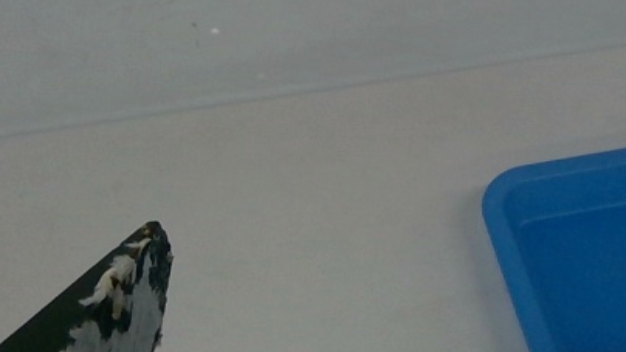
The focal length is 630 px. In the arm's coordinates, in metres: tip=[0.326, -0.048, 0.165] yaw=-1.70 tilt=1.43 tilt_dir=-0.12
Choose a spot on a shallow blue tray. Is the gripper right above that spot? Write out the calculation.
Shallow blue tray: at (584, 228)
Going straight down, the gripper lands: below the picture
Error right in the picture ≈ 0.107 m
Error up in the picture ≈ 0.201 m
Picture right, in the arm's axes = (cos(yaw), sin(yaw)) = (cos(-1.70), sin(-1.70)) = (-0.129, -0.992)
Picture up, in the arm's axes = (-sin(yaw), cos(yaw)) = (0.992, -0.129)
Move = error right × picture right + error up × picture up = 0.107 × (-0.129, -0.992) + 0.201 × (0.992, -0.129) = (0.186, -0.132) m
Target = tip + move = (0.326, -0.048) + (0.186, -0.132) = (0.512, -0.180) m
Distance to move = √(0.186² + (-0.132)²) = 0.228 m
Lined up (within 0.02 m)? 0.228 ≥ 0.02, so no
